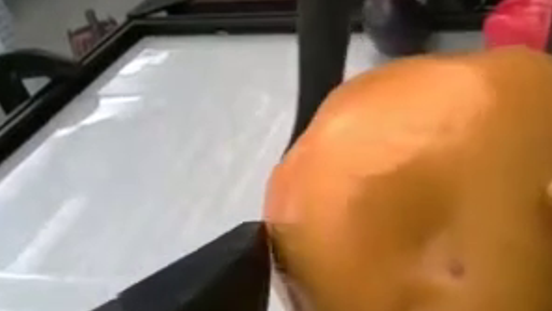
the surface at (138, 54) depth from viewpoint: 27.4 in
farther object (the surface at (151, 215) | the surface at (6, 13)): the surface at (6, 13)
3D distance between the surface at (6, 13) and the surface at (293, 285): 92.1 in
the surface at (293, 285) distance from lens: 4.0 in
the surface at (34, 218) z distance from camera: 19.7 in
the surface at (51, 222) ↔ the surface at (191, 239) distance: 4.8 in
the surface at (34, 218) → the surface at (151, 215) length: 3.9 in
